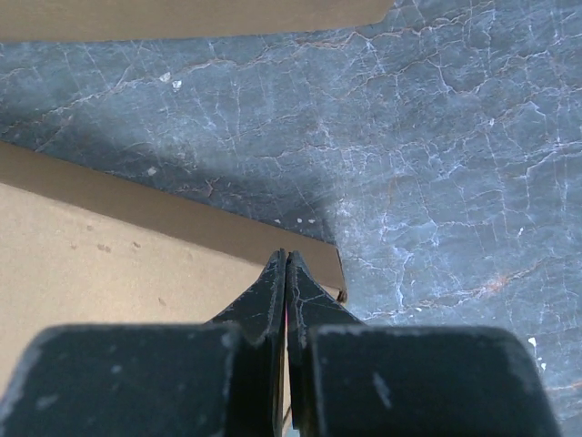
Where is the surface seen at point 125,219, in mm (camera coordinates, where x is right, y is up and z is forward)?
(-83, 0, 178)

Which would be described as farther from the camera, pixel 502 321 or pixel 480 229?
pixel 502 321

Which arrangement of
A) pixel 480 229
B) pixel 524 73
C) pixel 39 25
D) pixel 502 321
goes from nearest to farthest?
1. pixel 39 25
2. pixel 524 73
3. pixel 480 229
4. pixel 502 321

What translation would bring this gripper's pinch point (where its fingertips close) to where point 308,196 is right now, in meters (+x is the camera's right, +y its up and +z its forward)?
(0.013, 0.031, 0.064)

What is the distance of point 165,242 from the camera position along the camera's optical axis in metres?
0.177

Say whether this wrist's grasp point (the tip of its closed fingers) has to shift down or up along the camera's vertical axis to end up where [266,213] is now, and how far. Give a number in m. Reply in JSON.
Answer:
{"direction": "up", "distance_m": 0.021}

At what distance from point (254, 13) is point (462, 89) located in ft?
0.384

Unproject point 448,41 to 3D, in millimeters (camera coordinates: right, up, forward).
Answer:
(82, 92, 183)

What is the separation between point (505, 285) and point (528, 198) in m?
0.059

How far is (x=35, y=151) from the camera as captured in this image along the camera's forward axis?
20.8 cm

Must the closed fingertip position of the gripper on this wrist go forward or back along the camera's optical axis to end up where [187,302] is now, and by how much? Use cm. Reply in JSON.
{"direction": "forward", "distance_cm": 4.3}

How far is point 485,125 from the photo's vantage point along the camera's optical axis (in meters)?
0.196

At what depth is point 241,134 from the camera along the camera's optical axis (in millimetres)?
202

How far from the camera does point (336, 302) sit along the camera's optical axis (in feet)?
0.297

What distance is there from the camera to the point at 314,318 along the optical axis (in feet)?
0.266

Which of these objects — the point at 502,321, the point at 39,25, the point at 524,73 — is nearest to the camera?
the point at 39,25

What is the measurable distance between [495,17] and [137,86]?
0.627 ft

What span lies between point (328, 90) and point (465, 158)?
0.088 m

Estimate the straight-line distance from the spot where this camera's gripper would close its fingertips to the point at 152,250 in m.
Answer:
0.076

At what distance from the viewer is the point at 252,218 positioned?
8.62 inches

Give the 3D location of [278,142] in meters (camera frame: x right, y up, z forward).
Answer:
(-0.007, 0.044, 0.203)

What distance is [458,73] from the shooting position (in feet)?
0.616

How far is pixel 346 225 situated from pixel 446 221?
0.202 ft

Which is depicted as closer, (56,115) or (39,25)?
(39,25)

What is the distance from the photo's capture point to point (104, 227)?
179 mm

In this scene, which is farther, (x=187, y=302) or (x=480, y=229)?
(x=480, y=229)
